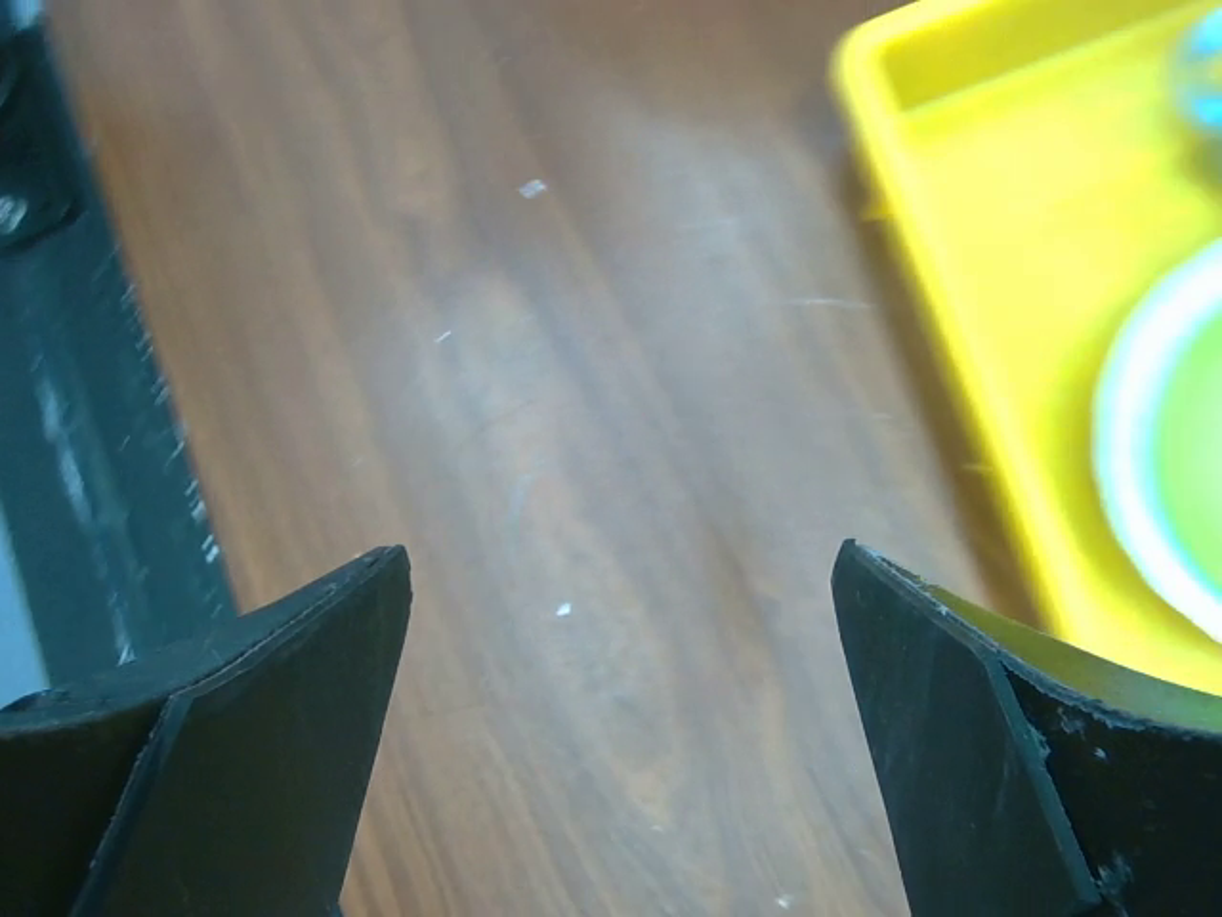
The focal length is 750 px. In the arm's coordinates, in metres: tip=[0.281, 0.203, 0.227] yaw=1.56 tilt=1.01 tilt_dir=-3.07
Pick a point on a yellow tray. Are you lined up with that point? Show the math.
Yellow tray: at (1037, 172)
Spot straight below the gripper: (680, 562)
Gap right in the picture ≈ 0.168 m
Gap up in the picture ≈ 0.179 m
Picture right, in the arm's axes = (cos(yaw), sin(yaw)) = (cos(1.56), sin(1.56)) = (0.011, 1.000)
Picture up, in the arm's axes = (-sin(yaw), cos(yaw)) = (-1.000, 0.011)
Move = gap right * picture right + gap up * picture up = 0.168 * (0.011, 1.000) + 0.179 * (-1.000, 0.011) = (-0.177, 0.170) m
Target = tip + move = (0.281, 0.203) + (-0.177, 0.170) = (0.104, 0.373) m
Distance to move = sqrt((-0.177)^2 + 0.170^2) = 0.245 m
Lined up (within 0.02 m)? 0.245 >= 0.02, so no
